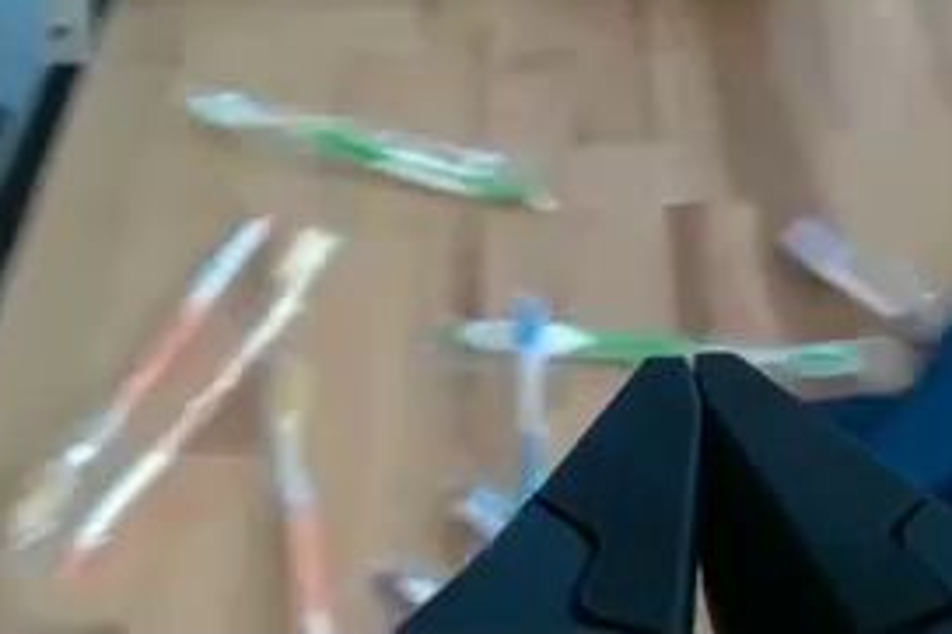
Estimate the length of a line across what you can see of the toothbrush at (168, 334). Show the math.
Actual size ~ 17.2 cm
Opposite edges: (15, 544), (253, 219)
Size in pixels = sqrt((253 - 15)**2 + (544 - 219)**2) = 403 px
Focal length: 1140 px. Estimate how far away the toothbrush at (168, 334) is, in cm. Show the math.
Depth = focal length * actual size / size in pixels = 1140 * 17.2 / 403 = 48.7 cm
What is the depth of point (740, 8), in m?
0.656
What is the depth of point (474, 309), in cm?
52.1
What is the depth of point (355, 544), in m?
0.449
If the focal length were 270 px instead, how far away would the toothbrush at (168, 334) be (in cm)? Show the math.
Depth = focal length * actual size / size in pixels = 270 * 17.2 / 403 = 11.5 cm
